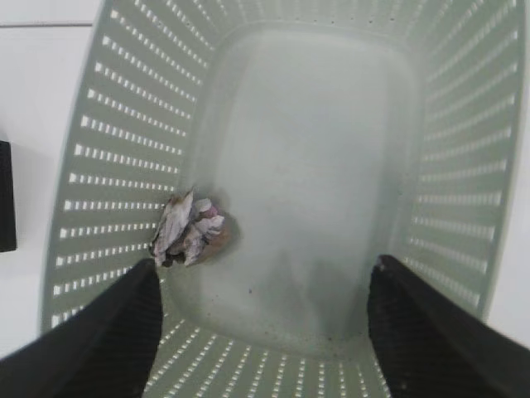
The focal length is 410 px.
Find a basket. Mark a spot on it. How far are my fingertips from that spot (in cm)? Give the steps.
Where the fingertips would meet: at (262, 268), depth ≈ 12.1 cm
Basket: at (349, 128), depth ≈ 22.9 cm
Forward = object depth - fingertip depth = 22.9 - 12.1 = 10.8 cm
Right of the fingertips ≈ 4.8 cm
Down from the fingertips ≈ -5.6 cm
Distance = √(forward² + right² + down²) = √(10.8² + 4.8² + (-5.6)²) = 13.1 cm
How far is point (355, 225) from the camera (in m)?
0.224
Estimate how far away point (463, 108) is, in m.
0.178
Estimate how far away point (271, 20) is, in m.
0.233
